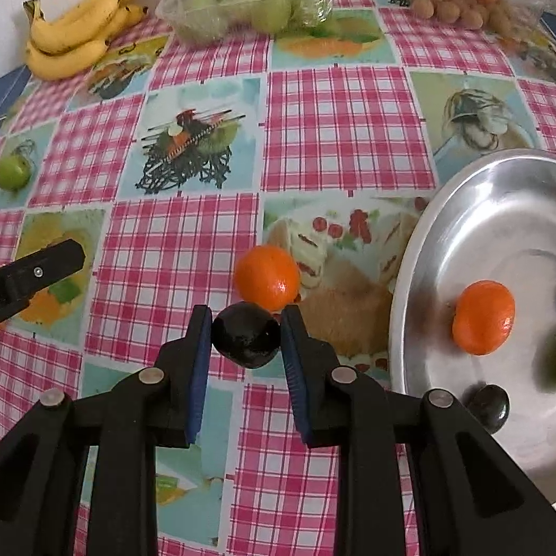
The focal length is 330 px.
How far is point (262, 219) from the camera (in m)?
0.215
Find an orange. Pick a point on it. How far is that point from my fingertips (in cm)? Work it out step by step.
Where the fingertips would meet: pixel (244, 320), depth ≈ 12.9 cm
Orange: pixel (266, 276), depth ≈ 16.7 cm
Forward = object depth - fingertip depth = 16.7 - 12.9 = 3.8 cm
Right of the fingertips ≈ 1.2 cm
Down from the fingertips ≈ -1.3 cm
Total distance = √(forward² + right² + down²) = √(3.8² + 1.2² + (-1.3)²) = 4.2 cm
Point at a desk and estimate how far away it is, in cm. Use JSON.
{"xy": [340, 121], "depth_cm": 23.0}
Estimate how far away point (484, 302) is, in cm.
12.8
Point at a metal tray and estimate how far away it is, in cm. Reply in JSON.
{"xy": [509, 206], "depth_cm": 16.5}
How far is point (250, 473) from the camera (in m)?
0.152
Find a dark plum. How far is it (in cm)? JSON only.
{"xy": [245, 334], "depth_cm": 11.4}
